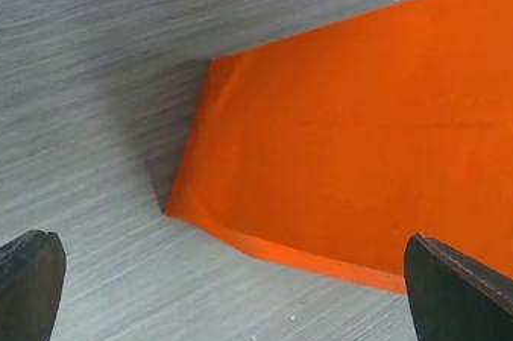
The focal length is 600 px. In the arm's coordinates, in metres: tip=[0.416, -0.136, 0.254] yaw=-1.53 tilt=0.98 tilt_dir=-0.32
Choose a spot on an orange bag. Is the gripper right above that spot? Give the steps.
Orange bag: pixel (381, 128)
Going straight down, the gripper lands at: (50, 202)
Error right in the picture: about 0.087 m
Error up in the picture: about 0.034 m
Picture right, in the arm's axes = (cos(yaw), sin(yaw)) = (cos(-1.53), sin(-1.53)) = (0.041, -0.999)
Picture up, in the arm's axes = (-sin(yaw), cos(yaw)) = (0.999, 0.041)
Move = error right * picture right + error up * picture up = 0.087 * (0.041, -0.999) + 0.034 * (0.999, 0.041) = (0.038, -0.086) m
Target = tip + move = (0.416, -0.136) + (0.038, -0.086) = (0.454, -0.222) m
Length of the move = sqrt(0.038^2 + (-0.086)^2) = 0.094 m
Lined up (within 0.02 m)? 0.094 >= 0.02, so no
